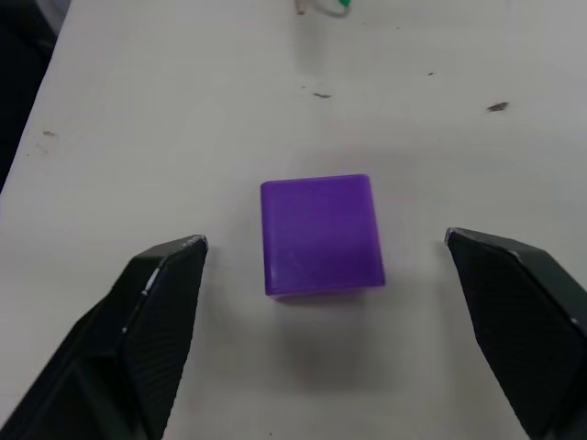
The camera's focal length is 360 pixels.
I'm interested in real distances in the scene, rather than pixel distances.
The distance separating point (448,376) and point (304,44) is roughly 12 cm.
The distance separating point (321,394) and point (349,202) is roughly 5 cm.
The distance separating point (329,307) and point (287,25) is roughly 11 cm.
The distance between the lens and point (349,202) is 9 cm.
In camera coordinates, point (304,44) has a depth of 13 cm.
